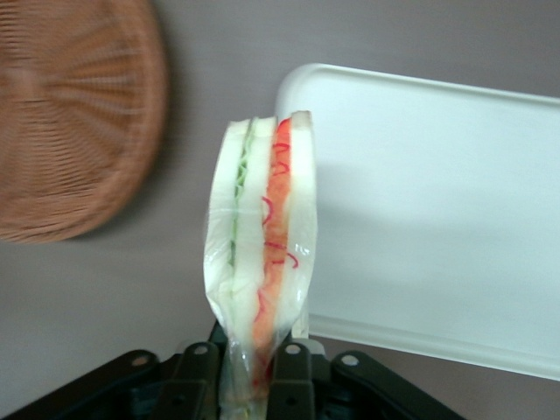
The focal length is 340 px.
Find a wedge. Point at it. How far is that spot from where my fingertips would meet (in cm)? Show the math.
Where the fingertips would meet: pixel (257, 323), depth ≈ 16.3 cm
Wedge: pixel (262, 236), depth ≈ 13.0 cm
Forward = object depth − fingertip depth = 13.0 − 16.3 = -3.3 cm
Right of the fingertips ≈ 0.4 cm
Down from the fingertips ≈ -4.4 cm
Distance = √(forward² + right² + down²) = √((-3.3)² + 0.4² + (-4.4)²) = 5.5 cm
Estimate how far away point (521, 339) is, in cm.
34.7
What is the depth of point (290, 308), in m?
0.124
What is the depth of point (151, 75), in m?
0.271
